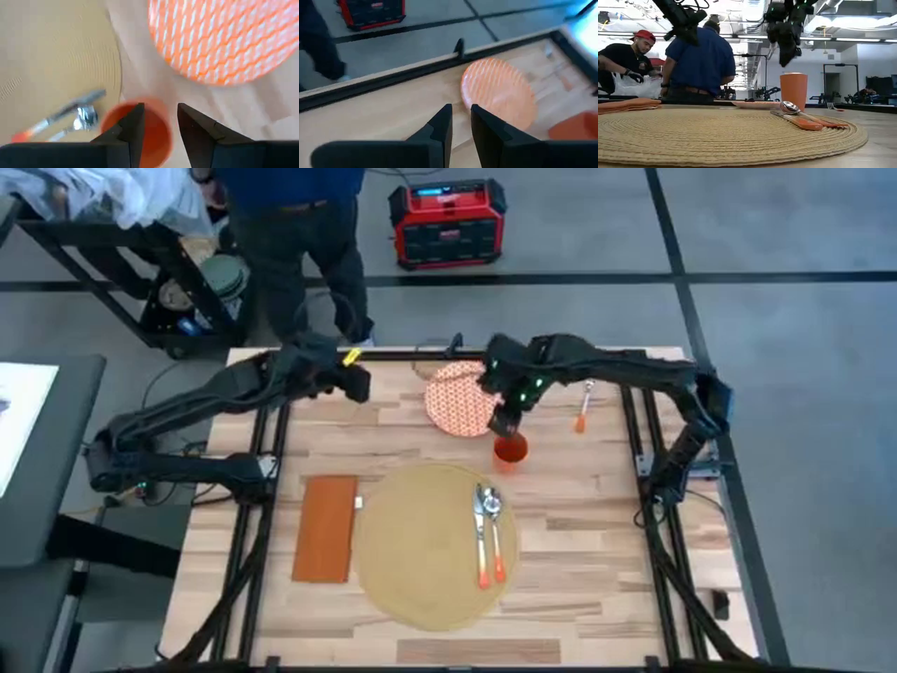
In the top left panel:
- true distance the surface at (140,118) to the surface at (226,74): 19.6 centimetres
- sensor-to-surface at (187,50) distance: 24.1 centimetres
- the surface at (111,22) z-depth: 26.8 centimetres
